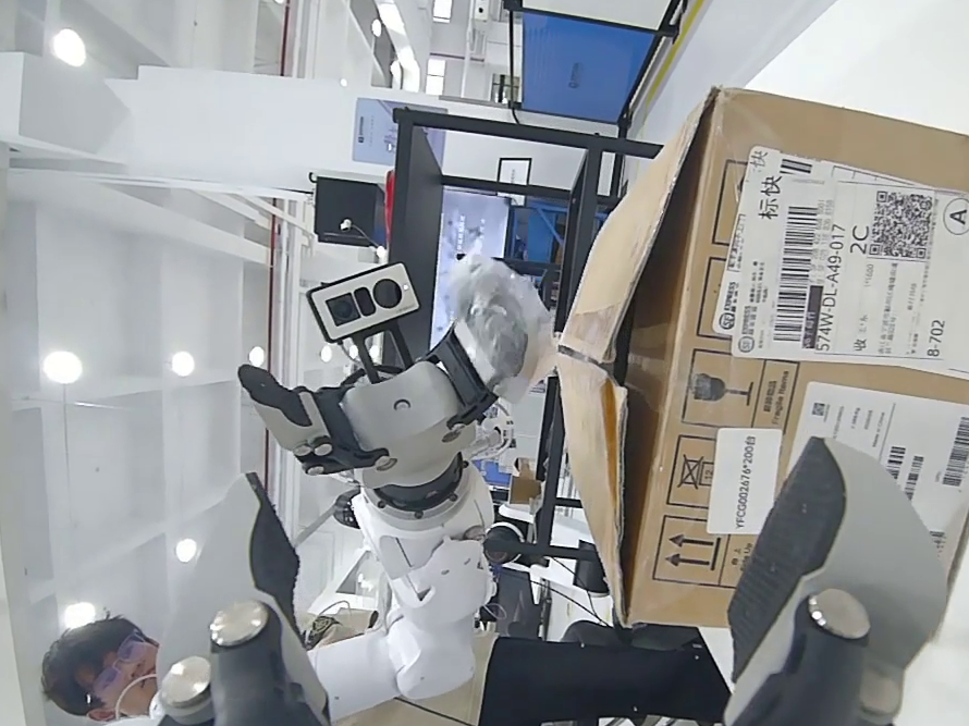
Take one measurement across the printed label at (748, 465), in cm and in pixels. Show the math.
Real span ≈ 5.0 cm
Edges: (741, 533), (752, 428)
Span in pixels = √((752 - 741)² + (533 - 428)²) = 106 px
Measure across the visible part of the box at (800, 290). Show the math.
Real span ≈ 21.5 cm
Edges: (733, 586), (842, 110)
Span in pixels = √((842 - 733)² + (586 - 110)²) = 488 px
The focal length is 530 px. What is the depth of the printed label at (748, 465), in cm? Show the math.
Distance from the camera = focal length × real span / span in pixels = 530 × 5.0 / 106 = 25.0 cm
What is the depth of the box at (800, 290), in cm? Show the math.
Distance from the camera = focal length × real span / span in pixels = 530 × 21.5 / 488 = 23.4 cm
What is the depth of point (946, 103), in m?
0.286
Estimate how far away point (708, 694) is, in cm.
104.5
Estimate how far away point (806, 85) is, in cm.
46.6
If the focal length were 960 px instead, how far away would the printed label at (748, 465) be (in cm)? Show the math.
Distance from the camera = focal length × real span / span in pixels = 960 × 5.0 / 106 = 45.3 cm
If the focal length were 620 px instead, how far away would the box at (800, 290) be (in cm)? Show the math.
Distance from the camera = focal length × real span / span in pixels = 620 × 21.5 / 488 = 27.3 cm
